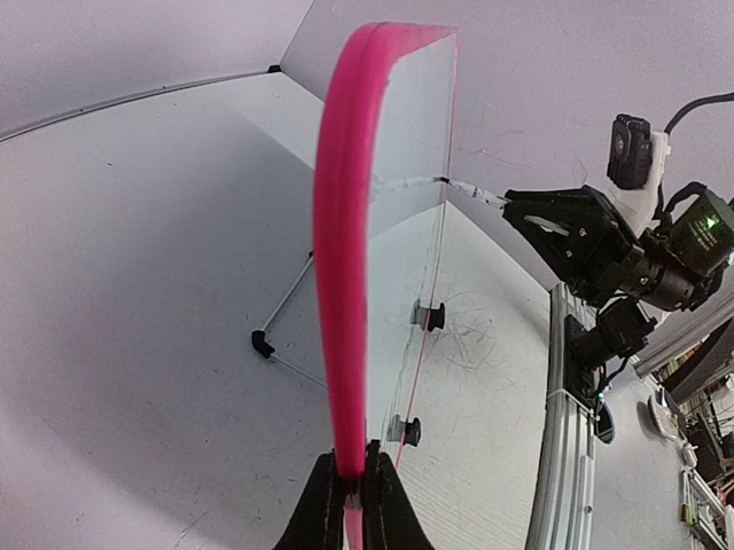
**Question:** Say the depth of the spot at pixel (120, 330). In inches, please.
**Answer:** 10.4

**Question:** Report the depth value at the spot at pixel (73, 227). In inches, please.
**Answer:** 11.4

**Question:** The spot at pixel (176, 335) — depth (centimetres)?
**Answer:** 28.9

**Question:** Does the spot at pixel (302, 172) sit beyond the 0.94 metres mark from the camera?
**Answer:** No.

